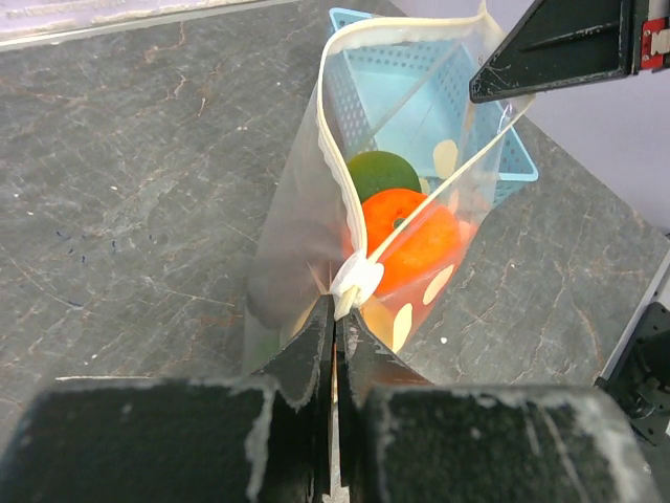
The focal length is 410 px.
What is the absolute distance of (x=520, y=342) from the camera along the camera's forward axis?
453 millimetres

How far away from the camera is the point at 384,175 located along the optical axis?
0.925ft

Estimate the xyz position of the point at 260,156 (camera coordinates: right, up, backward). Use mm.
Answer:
(-96, 110, -480)

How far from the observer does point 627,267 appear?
0.581 metres

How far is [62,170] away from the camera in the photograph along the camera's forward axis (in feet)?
1.293

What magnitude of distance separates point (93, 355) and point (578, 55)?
1.260 ft

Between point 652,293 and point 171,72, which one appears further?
point 652,293

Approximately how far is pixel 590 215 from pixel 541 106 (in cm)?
22.3

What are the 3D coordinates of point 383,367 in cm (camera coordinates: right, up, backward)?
(0.9, -2.4, -8.5)

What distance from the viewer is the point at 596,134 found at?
0.681 metres

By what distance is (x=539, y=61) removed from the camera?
0.220 metres

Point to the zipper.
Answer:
(327, 137)

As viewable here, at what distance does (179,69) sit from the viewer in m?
0.515

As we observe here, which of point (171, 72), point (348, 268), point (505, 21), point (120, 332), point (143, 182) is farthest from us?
point (505, 21)

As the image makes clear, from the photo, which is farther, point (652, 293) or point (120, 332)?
point (652, 293)

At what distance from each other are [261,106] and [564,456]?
548 mm

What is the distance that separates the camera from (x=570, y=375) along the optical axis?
1.473ft

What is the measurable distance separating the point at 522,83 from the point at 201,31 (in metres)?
0.499
